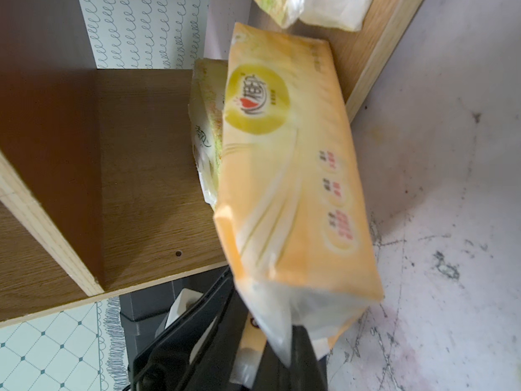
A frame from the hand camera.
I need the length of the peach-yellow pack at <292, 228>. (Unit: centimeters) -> Roughly 13.3 centimeters
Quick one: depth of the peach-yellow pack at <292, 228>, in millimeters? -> Roughly 93 millimeters
